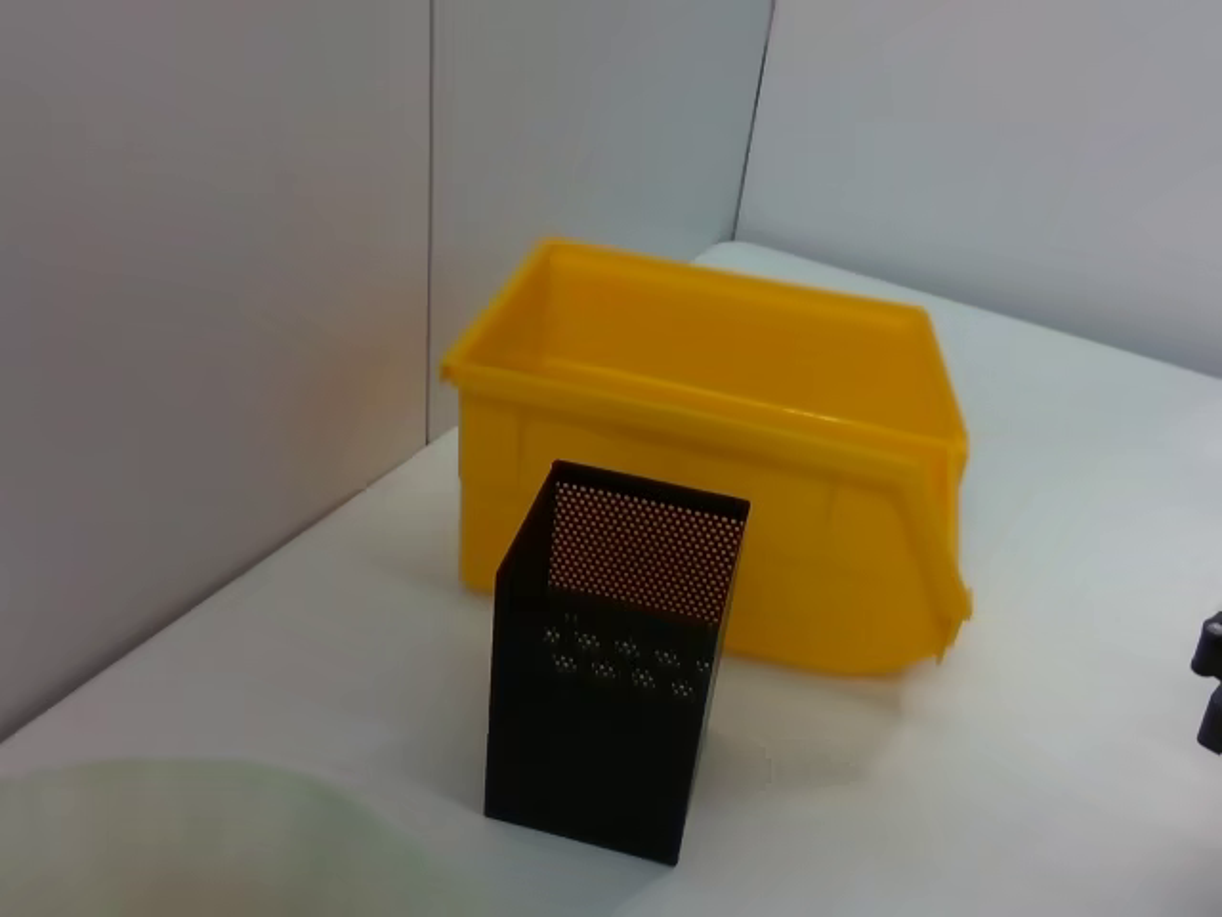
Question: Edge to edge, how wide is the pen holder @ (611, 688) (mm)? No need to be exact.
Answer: About 72 millimetres

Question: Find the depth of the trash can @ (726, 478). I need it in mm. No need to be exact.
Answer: About 452 millimetres

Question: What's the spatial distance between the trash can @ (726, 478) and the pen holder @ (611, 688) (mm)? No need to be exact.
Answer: About 111 millimetres

